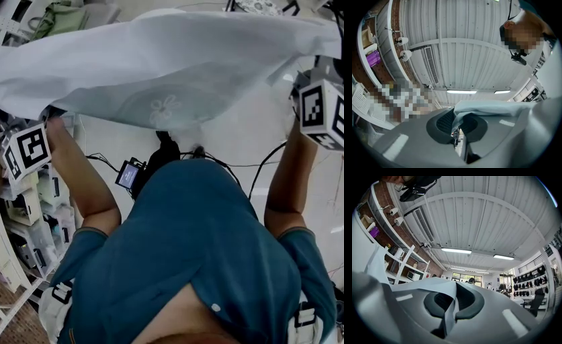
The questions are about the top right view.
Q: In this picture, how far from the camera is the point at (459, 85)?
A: 7.3 ft
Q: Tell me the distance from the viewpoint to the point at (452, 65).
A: 5.2 ft
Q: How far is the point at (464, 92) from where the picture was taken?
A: 6.4 ft
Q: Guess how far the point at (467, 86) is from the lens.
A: 7.4 ft
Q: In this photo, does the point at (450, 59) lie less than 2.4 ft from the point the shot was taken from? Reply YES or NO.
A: NO
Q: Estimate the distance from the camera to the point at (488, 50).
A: 3.8 ft
